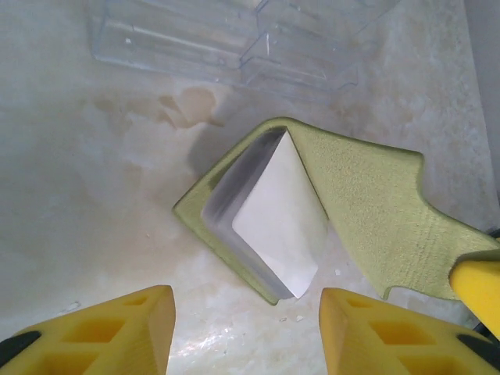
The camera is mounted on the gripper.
Must the jaws be moved left so they line up with the white card @ (277,226)?
A) No B) Yes
A)

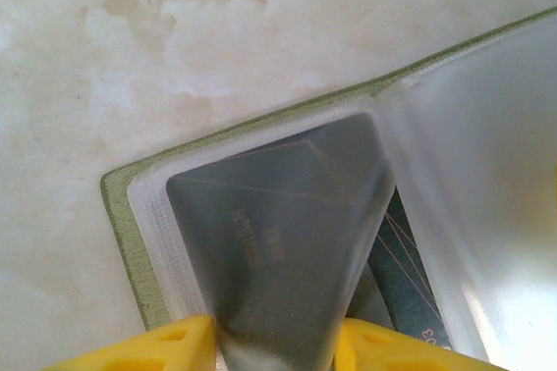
Must the jaws be moved left so they line up with the black card @ (402,287)?
A) Yes B) No
B)

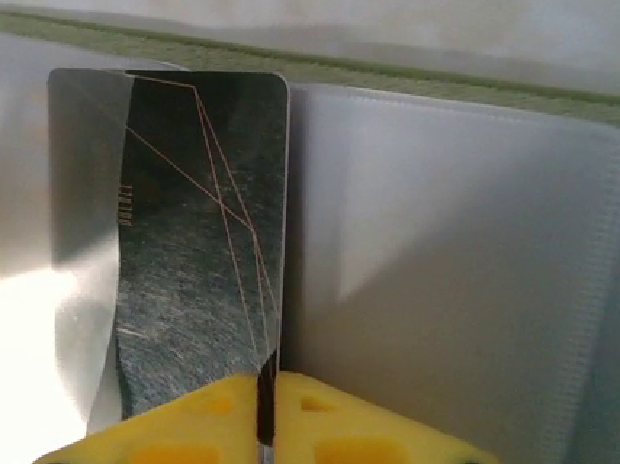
Must the jaws be moved left so they line up with the black credit card @ (196,212)?
A) No B) Yes
B)

